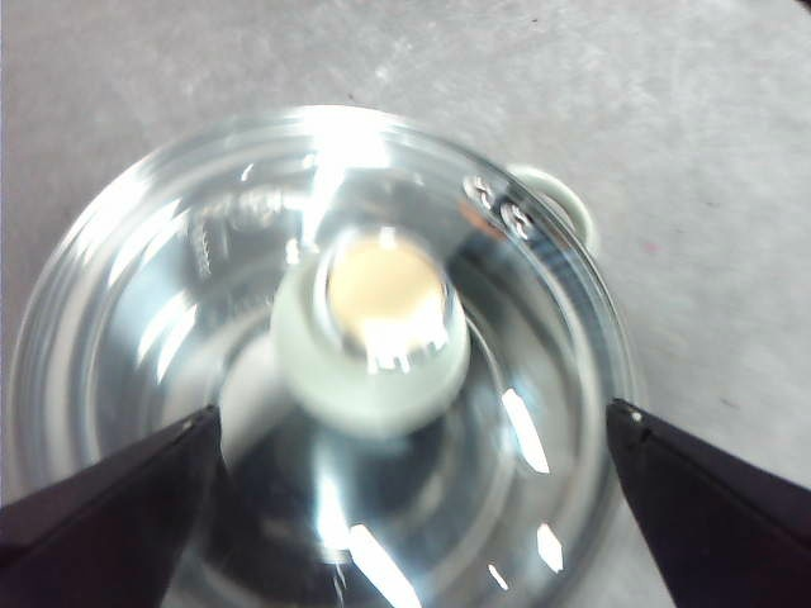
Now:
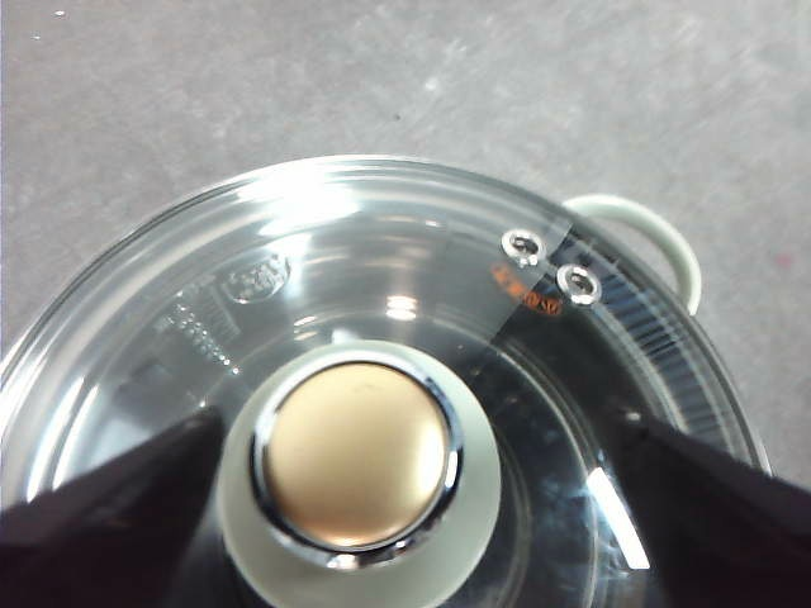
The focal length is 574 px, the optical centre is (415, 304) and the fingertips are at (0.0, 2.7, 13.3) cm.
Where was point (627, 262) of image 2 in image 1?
[550, 215]
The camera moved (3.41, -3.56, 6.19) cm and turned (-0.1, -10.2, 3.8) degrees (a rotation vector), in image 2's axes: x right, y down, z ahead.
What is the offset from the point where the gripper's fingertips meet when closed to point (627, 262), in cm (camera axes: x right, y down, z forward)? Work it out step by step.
Match in image 1: (550, 215)
Lens distortion: small
Corrected for the turn = (550, 215) rotated by (0.1, 10.2, -3.8) degrees = (657, 196)
Parallax in y = 196 − 262 = -66 px
Pixels from centre = 196 − 304 = -108 px
Depth = (focal length × move down − pixels from centre × move ahead) / parallax = (574 × (-3.56) − (-108) × 6.19) / (-66) = (-2043.44 − (-668.52)) / (-66) = -1374.92 / (-66) = 20.8 cm
Right of the camera = (x − centre x) × depth / focal length = (627 − 415) × 20.8 / 574 = 7.7 cm
Down from the camera = (y − centre y) × depth / focal length = (262 − 304) × 20.8 / 574 = -1.5 cm
Offset = (right, down, depth) − fingertips = (7.7, -1.5, 20.8) − (0.0, 2.7, 13.3) = (7.7, -4.2, 7.5) cm
Between the fingers? no
